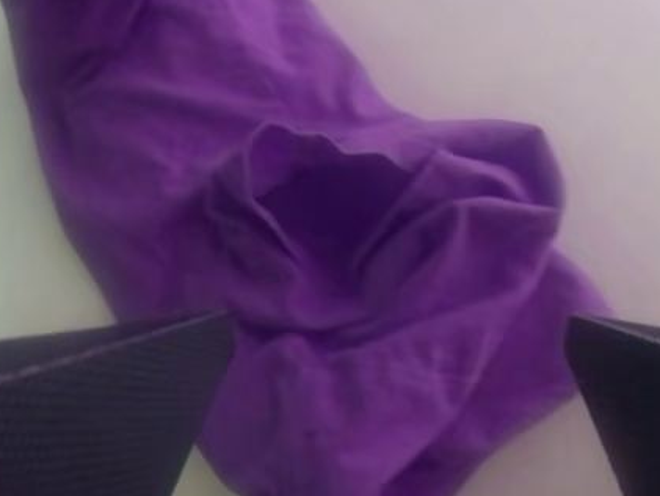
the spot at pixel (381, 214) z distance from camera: 22 centimeters.
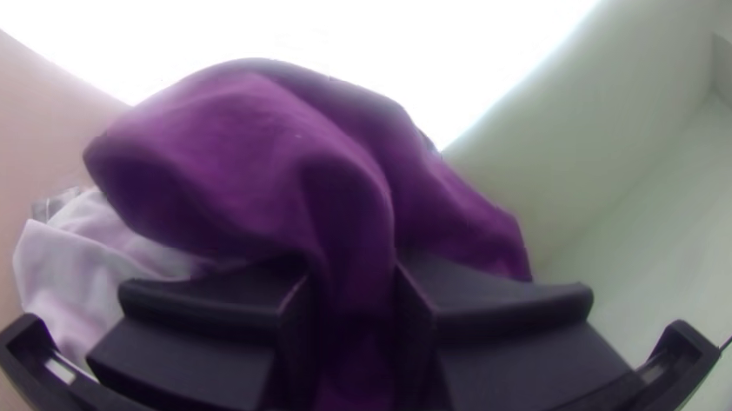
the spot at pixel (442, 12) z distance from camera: 43 centimeters.
